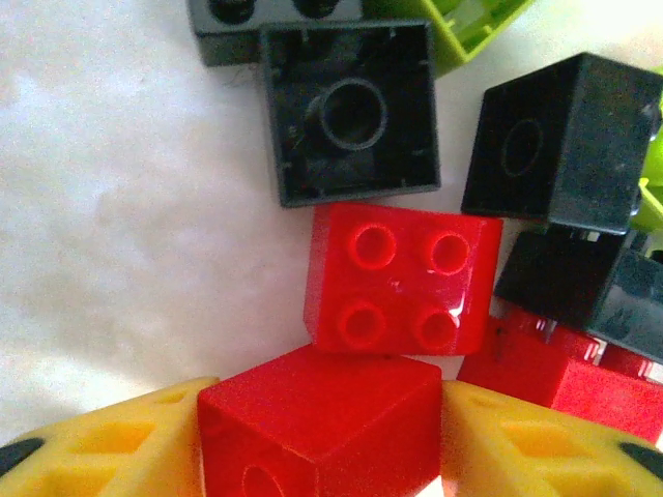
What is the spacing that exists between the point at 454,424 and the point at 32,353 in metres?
0.09

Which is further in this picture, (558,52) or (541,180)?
(558,52)

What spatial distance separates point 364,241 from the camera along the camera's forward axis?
0.08 meters

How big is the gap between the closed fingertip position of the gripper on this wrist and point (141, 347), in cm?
4.5

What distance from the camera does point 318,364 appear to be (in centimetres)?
8.7

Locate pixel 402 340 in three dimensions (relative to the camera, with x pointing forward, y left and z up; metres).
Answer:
(0.086, -0.016, -0.019)

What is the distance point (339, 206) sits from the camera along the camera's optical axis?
80 mm

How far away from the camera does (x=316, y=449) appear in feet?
0.21

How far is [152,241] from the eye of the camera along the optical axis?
0.09m

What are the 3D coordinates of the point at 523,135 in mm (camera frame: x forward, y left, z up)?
(84, -42, 24)

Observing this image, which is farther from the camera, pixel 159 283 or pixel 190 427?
pixel 159 283

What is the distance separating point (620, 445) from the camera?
6.3 cm

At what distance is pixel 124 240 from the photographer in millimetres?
91

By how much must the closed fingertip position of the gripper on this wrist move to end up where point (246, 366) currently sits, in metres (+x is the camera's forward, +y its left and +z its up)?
(0.007, 0.020, 0.006)

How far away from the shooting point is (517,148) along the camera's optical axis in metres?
0.09

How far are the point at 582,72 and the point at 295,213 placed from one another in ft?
0.21

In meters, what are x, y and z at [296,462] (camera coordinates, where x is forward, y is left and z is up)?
(0.063, 0.004, -0.033)

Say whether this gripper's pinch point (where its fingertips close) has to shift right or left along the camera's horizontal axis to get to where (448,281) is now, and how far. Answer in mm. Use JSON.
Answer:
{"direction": "right", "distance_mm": 25}

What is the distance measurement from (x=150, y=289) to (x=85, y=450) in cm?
3.7

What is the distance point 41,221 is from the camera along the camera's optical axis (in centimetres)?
8.7

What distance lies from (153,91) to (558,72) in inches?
3.23

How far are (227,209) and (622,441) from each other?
3.39 inches

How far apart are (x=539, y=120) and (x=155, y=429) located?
91mm

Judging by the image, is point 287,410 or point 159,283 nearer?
point 287,410
